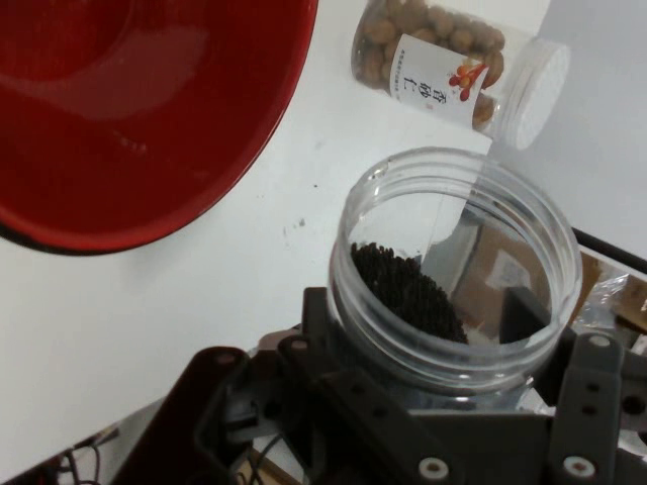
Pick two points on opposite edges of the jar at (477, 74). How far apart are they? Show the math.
Physical span ≈ 13.1 cm
Opposite edges: (357, 33), (555, 102)
Apparent span = √((555 − 357)² + (102 − 33)²) = 210 px
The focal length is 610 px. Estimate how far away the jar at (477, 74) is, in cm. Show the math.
Distance = focal length × physical span ÷ apparent span = 610 × 13.1 ÷ 210 = 38.1 cm
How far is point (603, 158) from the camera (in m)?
1.048
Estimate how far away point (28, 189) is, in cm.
19.5
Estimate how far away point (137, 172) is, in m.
0.237
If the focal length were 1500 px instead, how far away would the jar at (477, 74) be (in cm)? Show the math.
Distance = focal length × physical span ÷ apparent span = 1500 × 13.1 ÷ 210 = 93.6 cm
